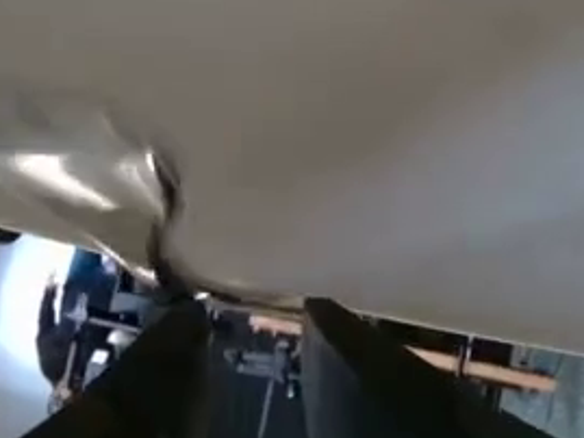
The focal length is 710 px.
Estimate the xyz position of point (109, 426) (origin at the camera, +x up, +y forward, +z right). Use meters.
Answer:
(-0.019, 0.063, -0.017)

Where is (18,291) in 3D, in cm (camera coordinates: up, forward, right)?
(-41.2, 379.0, -153.9)

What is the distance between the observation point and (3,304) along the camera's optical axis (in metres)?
3.781

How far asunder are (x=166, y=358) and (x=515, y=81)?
97 millimetres

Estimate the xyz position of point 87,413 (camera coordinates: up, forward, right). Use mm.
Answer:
(-19, 65, -20)

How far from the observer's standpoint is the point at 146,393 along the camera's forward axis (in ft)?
0.228

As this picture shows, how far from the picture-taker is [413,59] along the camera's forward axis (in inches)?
5.59

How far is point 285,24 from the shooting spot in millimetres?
136

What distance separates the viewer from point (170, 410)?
0.067 m

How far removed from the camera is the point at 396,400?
7.3 cm

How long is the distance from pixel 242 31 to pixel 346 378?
8.2cm

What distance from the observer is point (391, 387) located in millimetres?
76

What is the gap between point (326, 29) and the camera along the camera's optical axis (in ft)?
0.447

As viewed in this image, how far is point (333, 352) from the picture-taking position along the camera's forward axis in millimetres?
87
